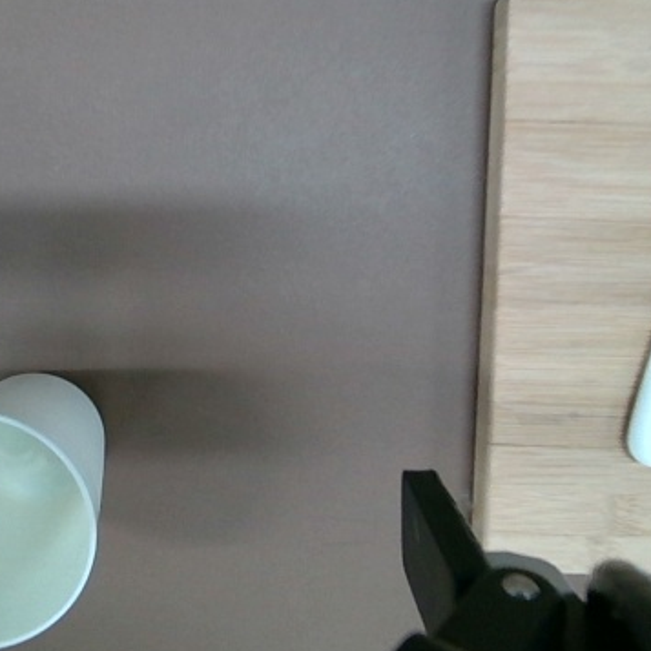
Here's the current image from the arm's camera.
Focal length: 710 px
Alignment to the cutting board at (606,75), two components please: lateral and vertical.
15.8 centimetres right; 10.5 centimetres up.
Which gripper-frame move puts the fingers right at the white cup at (39,569)?
5.7 centimetres left; 6.7 centimetres down; 7.0 centimetres forward.
30 centimetres forward along the gripper axis — would that still leave it short of the cutting board at (606,75)?
No.
